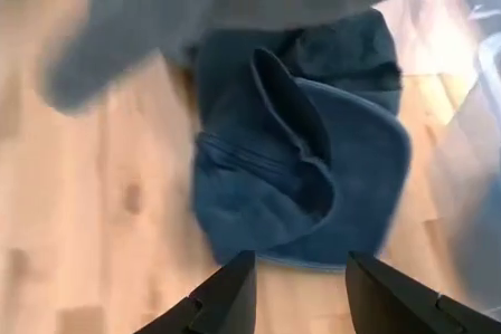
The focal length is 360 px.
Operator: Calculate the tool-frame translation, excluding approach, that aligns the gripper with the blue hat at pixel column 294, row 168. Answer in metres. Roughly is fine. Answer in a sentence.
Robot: To center the blue hat at pixel column 294, row 168 on the tool axis, the gripper moves 0.01 metres to the right and 0.04 metres down.
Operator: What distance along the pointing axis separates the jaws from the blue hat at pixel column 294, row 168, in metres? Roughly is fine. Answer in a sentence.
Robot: Depth-wise, along the approach, the blue hat at pixel column 294, row 168 lies in front of the fingers by 0.26 metres.
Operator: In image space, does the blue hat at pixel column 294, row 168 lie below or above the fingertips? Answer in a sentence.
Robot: In the shot, the blue hat at pixel column 294, row 168 is above the fingertips.
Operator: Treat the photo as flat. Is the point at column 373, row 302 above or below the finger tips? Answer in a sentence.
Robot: The point at column 373, row 302 appears below the finger tips in the photo.
